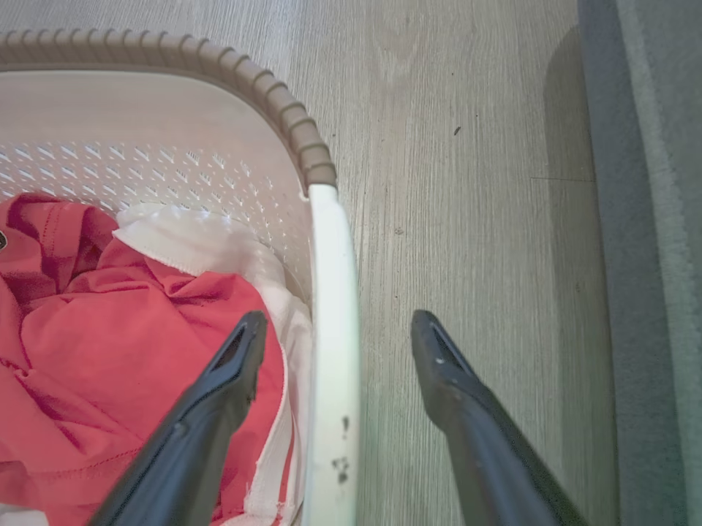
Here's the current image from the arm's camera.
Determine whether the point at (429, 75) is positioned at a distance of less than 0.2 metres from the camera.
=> nope
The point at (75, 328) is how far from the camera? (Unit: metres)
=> ~0.171 metres
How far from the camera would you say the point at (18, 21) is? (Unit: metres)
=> ~0.367 metres
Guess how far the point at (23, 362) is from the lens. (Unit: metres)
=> ~0.168 metres
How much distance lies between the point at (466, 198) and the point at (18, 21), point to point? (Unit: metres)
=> ~0.515 metres
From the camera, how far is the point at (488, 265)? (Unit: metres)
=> ~0.264 metres
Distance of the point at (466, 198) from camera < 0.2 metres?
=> nope
